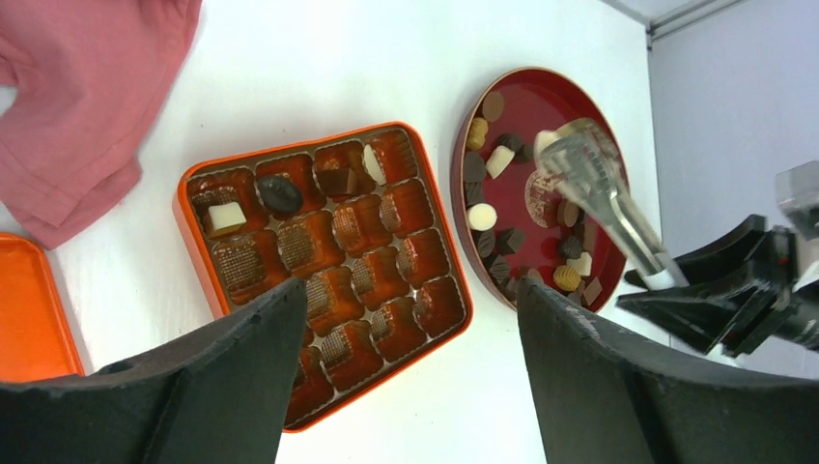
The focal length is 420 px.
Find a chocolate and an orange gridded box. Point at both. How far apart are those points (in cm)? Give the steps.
Chocolate: at (280, 193), depth ≈ 30.4 cm
Orange gridded box: at (362, 242), depth ≈ 33.4 cm
Offset in the image plane ≈ 6.6 cm
Depth offset = 33.4 - 30.4 = 3.0 cm
Distance = sqrt(offset in the image plane^2 + depth offset^2) = sqrt(6.6^2 + 3.0^2) = 7.2 cm
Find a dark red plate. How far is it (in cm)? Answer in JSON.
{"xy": [547, 101], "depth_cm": 52.0}
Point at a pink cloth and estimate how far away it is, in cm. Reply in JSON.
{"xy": [92, 52], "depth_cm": 23.0}
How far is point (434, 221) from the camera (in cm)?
35.0
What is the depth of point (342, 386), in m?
0.298
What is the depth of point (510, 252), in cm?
43.6
